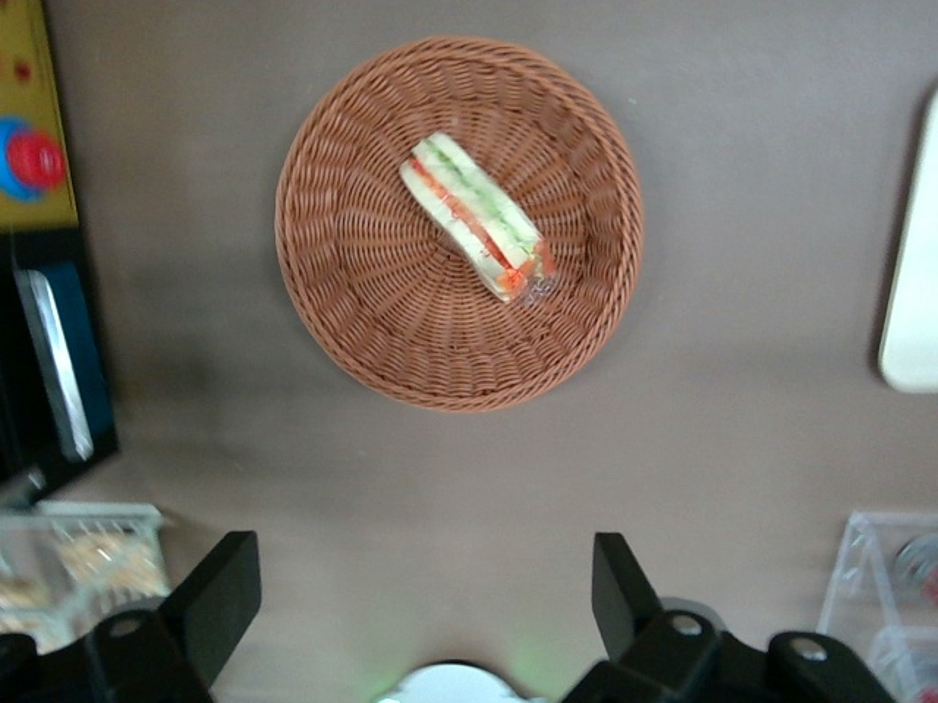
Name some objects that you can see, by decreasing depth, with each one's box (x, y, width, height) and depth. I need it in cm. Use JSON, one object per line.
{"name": "clear plastic container", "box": [0, 502, 170, 151], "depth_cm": 61.9}
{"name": "clear plastic container", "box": [818, 513, 120, 190], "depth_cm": 59.7}
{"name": "brown wicker basket", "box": [276, 37, 366, 375], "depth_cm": 51.1}
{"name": "wrapped sandwich", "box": [400, 133, 155, 169], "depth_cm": 38.8}

